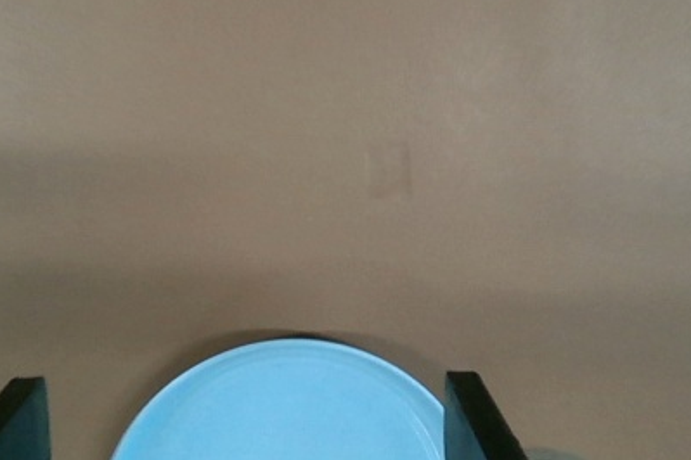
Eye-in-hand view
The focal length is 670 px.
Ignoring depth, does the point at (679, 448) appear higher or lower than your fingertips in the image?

lower

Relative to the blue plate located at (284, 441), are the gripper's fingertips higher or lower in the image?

higher

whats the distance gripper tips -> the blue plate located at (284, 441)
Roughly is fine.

22 centimeters

